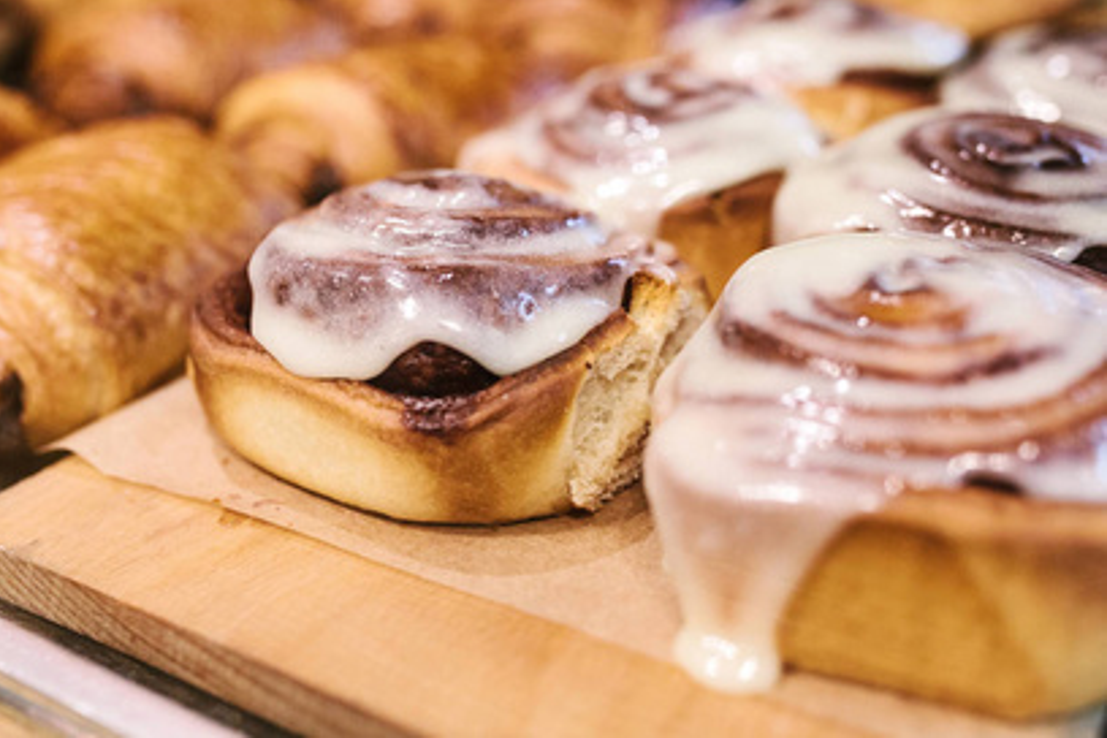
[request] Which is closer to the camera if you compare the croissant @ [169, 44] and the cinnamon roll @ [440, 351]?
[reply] The cinnamon roll
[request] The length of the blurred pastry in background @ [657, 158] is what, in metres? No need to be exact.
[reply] 0.09 metres
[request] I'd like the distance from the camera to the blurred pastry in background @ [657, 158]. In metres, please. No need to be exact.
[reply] 0.41 metres
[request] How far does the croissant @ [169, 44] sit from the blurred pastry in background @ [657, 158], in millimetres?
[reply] 251 millimetres
